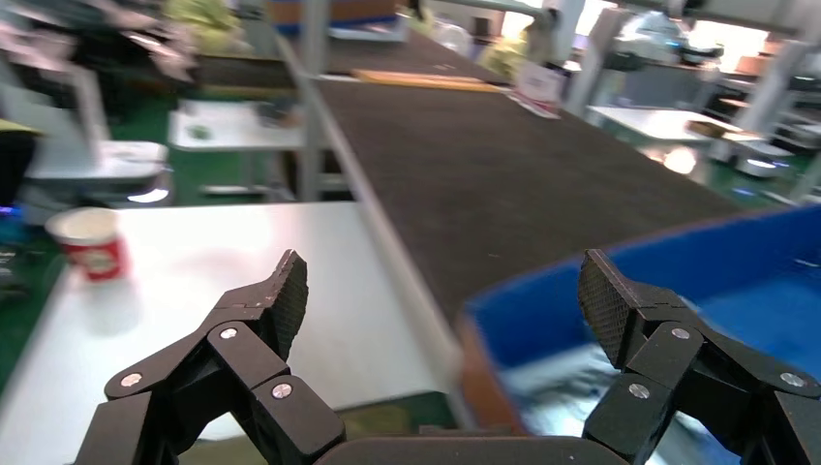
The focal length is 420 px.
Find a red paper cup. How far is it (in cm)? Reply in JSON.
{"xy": [80, 228], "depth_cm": 64.1}
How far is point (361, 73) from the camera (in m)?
1.159
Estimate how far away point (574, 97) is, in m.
3.518
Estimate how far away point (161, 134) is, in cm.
310.2
